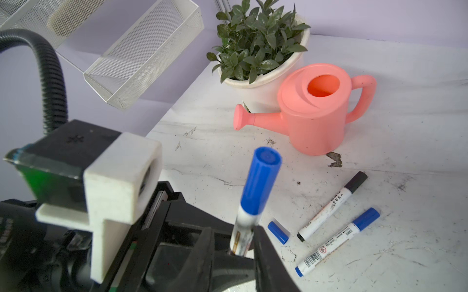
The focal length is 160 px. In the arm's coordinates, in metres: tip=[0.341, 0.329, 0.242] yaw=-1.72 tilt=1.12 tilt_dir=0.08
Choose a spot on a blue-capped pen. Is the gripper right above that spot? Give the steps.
Blue-capped pen: pixel (339, 237)
Where the gripper would land: (288, 252)
Error right in the image ≈ 0.076 m
Error up in the image ≈ 0.013 m
Image right, in the arm's axes = (cos(yaw), sin(yaw)) = (cos(-1.72), sin(-1.72)) = (-0.149, -0.989)
Image up, in the arm's axes = (-sin(yaw), cos(yaw)) = (0.989, -0.149)
Move = error right · image right + error up · image up = 0.076 · (-0.149, -0.989) + 0.013 · (0.989, -0.149) = (0.002, -0.077) m
New position = tip + move = (0.341, 0.329) + (0.002, -0.077) = (0.343, 0.252) m
Distance to move = √(0.002² + (-0.077)²) = 0.077 m
Lined up (within 0.02 m)? 0.077 ≥ 0.02, so no
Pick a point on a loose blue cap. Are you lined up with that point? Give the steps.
Loose blue cap: pixel (278, 232)
Where the gripper would land: (288, 252)
Error right in the image ≈ -0.008 m
Error up in the image ≈ 0.025 m
Image right, in the arm's axes = (cos(yaw), sin(yaw)) = (cos(-1.72), sin(-1.72)) = (-0.149, -0.989)
Image up, in the arm's axes = (-sin(yaw), cos(yaw)) = (0.989, -0.149)
Move = error right · image right + error up · image up = -0.008 · (-0.149, -0.989) + 0.025 · (0.989, -0.149) = (0.026, 0.004) m
New position = tip + move = (0.341, 0.329) + (0.026, 0.004) = (0.367, 0.333) m
Distance to move = √(0.026² + 0.004²) = 0.026 m
Lined up (within 0.02 m)? 0.026 ≥ 0.02, so no
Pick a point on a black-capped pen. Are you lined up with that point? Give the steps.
Black-capped pen: pixel (331, 207)
Where the gripper would land: (288, 252)
Error right in the image ≈ 0.077 m
Error up in the image ≈ 0.052 m
Image right, in the arm's axes = (cos(yaw), sin(yaw)) = (cos(-1.72), sin(-1.72)) = (-0.149, -0.989)
Image up, in the arm's axes = (-sin(yaw), cos(yaw)) = (0.989, -0.149)
Move = error right · image right + error up · image up = 0.077 · (-0.149, -0.989) + 0.052 · (0.989, -0.149) = (0.040, -0.084) m
New position = tip + move = (0.341, 0.329) + (0.040, -0.084) = (0.381, 0.245) m
Distance to move = √(0.040² + (-0.084)²) = 0.093 m
Lined up (within 0.02 m)? 0.093 ≥ 0.02, so no
